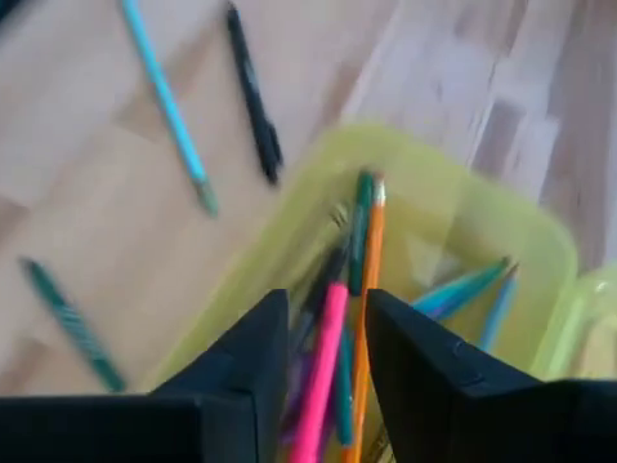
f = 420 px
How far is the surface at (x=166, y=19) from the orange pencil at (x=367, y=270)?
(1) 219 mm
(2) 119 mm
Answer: 1
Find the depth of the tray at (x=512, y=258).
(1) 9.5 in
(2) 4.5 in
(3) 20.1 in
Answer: 1
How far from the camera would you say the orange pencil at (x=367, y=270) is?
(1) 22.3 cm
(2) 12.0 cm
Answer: 1
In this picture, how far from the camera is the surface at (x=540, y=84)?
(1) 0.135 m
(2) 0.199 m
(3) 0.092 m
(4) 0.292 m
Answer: 4
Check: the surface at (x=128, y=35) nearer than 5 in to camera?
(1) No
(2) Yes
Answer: 1
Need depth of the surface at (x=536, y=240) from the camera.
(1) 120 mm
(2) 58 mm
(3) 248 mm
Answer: 3
